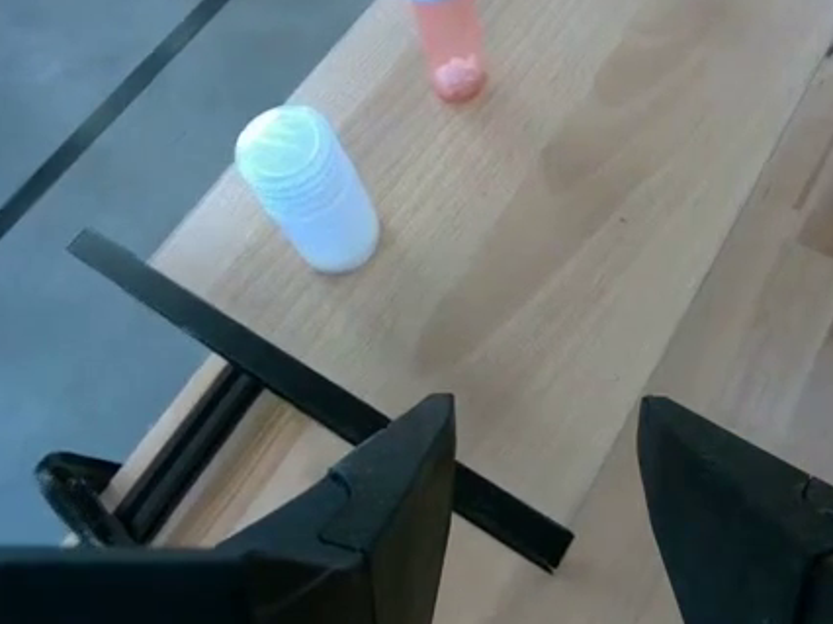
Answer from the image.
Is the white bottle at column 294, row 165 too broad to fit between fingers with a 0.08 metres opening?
No.
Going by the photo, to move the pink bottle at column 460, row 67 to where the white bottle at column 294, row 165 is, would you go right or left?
Left.
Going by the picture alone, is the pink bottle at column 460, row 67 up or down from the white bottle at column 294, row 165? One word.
Up.
